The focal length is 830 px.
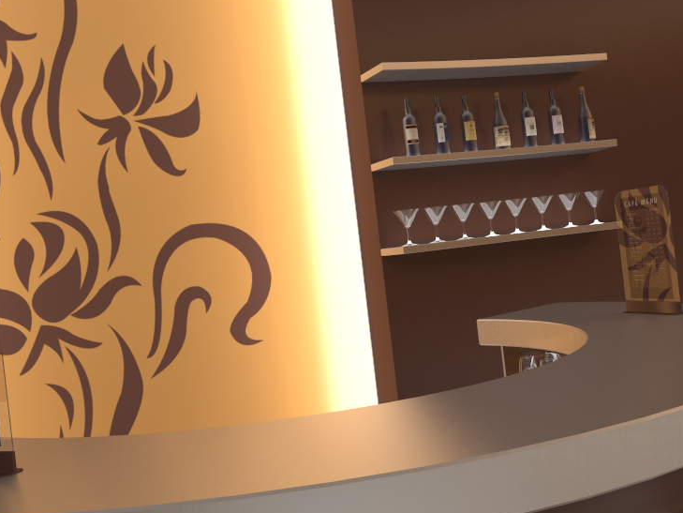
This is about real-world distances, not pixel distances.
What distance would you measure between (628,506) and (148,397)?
325 cm

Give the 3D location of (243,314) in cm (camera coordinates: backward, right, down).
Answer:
(-455, -54, 32)

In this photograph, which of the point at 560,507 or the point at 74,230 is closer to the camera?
the point at 560,507

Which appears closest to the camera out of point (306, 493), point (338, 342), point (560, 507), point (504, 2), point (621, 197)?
point (306, 493)

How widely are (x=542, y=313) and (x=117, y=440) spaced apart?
192 centimetres

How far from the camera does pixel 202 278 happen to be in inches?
175

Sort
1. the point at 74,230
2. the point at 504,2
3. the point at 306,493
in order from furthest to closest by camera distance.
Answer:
1. the point at 504,2
2. the point at 74,230
3. the point at 306,493

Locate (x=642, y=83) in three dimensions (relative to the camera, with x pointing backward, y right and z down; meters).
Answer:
(-4.57, 1.66, -0.95)

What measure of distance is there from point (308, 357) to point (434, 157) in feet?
4.75

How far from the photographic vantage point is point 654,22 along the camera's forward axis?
4.59m

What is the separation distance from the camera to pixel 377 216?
13.5ft

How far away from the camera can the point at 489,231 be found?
434 centimetres

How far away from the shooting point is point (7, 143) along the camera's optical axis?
398 centimetres

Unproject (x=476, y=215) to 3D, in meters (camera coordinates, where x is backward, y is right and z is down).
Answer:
(-4.32, 0.70, -0.21)

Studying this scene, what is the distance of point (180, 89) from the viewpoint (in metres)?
4.43

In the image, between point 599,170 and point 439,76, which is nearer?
point 439,76

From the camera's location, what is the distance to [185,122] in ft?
14.6

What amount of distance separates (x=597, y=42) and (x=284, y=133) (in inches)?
70.7

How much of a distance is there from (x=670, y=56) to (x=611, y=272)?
1249 millimetres

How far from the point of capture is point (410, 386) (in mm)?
4150

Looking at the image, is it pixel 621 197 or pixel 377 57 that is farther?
pixel 377 57

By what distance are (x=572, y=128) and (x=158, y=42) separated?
2.26 m

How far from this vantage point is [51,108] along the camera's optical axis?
410 centimetres
